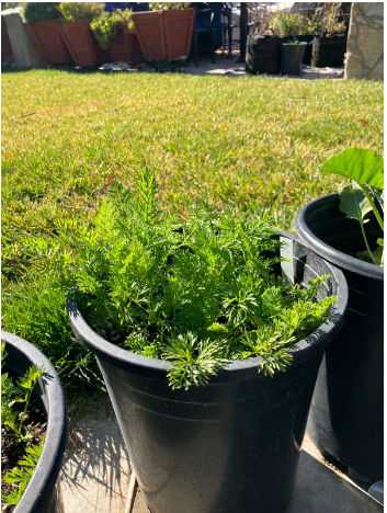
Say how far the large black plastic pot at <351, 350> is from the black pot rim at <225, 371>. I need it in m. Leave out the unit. 0.240
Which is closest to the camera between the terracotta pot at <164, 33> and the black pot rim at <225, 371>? black pot rim
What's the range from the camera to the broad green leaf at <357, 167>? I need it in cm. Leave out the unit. 86.9
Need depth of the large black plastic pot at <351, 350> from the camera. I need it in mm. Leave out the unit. 887
